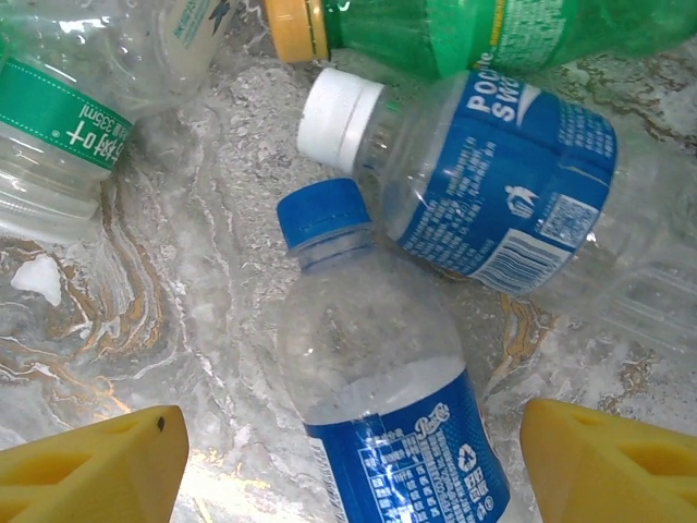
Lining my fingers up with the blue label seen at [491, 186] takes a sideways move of 3.6 centimeters to the right.
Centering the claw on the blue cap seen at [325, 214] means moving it 0.9 centimeters to the left and 2.8 centimeters up.
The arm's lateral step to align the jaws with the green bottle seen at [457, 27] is 3.2 centimeters to the right.
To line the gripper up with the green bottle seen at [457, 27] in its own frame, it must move 8.1 centimeters up.
